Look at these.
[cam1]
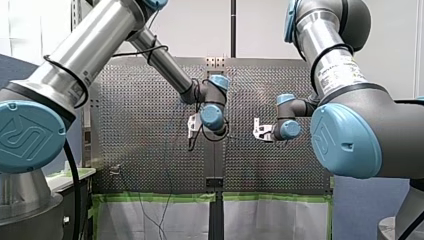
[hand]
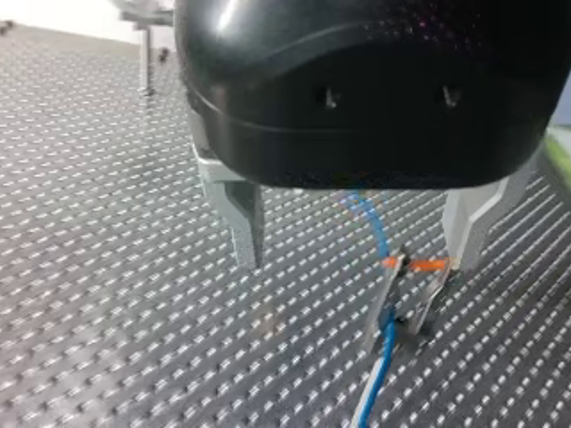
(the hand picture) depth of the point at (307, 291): 44.6 centimeters
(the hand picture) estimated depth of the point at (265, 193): 55.6 centimeters
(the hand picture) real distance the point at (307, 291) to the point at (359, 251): 8.0 centimeters
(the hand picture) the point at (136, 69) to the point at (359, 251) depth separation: 25.1 centimeters
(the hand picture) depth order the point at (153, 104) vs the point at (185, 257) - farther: the point at (153, 104)
